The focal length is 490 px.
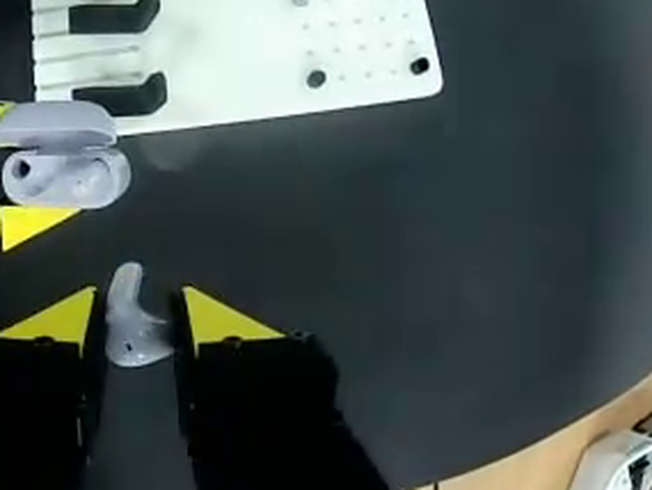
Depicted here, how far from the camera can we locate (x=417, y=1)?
33.1cm

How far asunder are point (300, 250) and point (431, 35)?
7.23 inches

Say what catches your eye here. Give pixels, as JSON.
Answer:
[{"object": "pale earbud", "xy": [129, 314]}]

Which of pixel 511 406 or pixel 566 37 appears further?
pixel 511 406

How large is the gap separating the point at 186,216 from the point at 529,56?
0.996 feet

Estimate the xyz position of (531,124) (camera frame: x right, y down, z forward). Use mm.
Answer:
(176, -84, 369)

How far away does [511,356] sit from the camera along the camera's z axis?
39.2 cm

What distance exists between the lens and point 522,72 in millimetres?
362

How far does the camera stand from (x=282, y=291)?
1.121 ft

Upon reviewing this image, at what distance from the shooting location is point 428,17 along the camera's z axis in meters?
0.338

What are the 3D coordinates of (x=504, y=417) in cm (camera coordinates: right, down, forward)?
(17.1, 16.1, 40.2)

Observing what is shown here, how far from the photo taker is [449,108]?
35.0 cm

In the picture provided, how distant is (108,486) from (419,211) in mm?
322

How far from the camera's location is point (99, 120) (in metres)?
0.155

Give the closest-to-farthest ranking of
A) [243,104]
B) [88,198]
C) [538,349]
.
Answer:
1. [88,198]
2. [243,104]
3. [538,349]

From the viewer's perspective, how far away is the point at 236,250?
331 mm

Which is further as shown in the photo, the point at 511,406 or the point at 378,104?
the point at 511,406

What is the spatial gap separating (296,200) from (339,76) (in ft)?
0.297
